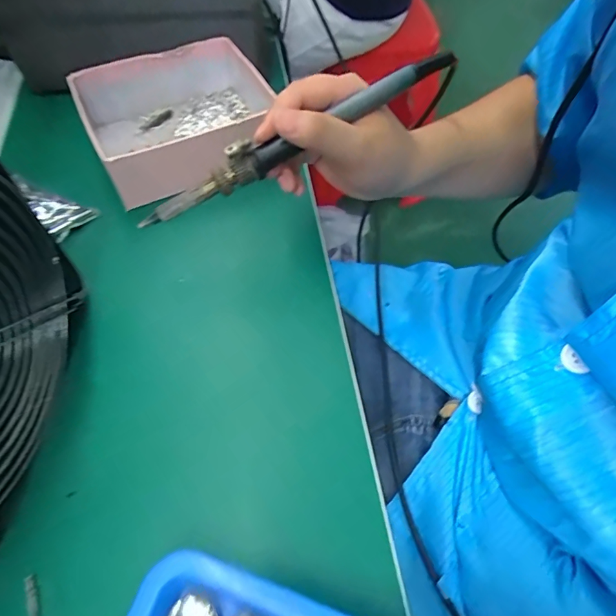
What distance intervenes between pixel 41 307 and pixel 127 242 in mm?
118

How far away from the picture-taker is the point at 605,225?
25.6 centimetres

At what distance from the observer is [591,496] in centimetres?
24.4

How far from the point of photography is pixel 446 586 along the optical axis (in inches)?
11.84

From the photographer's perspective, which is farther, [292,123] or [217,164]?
[217,164]

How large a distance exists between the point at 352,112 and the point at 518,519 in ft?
1.007

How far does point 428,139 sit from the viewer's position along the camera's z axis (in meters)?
0.337

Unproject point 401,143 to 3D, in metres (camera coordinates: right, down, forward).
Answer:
(0.068, -0.120, 0.307)

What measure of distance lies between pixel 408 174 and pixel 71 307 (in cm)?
26.7

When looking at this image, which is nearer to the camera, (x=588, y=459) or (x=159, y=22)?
(x=588, y=459)

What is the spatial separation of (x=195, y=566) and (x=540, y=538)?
9.03 inches

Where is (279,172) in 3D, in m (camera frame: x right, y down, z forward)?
(-0.020, -0.097, 0.305)

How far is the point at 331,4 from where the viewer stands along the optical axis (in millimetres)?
746

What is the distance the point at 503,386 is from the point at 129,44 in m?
0.504

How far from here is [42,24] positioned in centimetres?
37.6

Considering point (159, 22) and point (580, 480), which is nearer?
point (580, 480)

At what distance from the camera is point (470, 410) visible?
1.176ft

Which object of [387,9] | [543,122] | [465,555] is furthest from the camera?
[387,9]

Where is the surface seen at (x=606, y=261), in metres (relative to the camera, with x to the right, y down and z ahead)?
(0.173, -0.027, 0.245)

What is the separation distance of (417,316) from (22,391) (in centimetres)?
34.8

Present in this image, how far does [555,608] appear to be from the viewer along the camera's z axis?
10.70 inches

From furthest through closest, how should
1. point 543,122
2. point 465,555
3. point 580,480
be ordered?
point 543,122 → point 465,555 → point 580,480

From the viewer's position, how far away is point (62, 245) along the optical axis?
1.129 feet
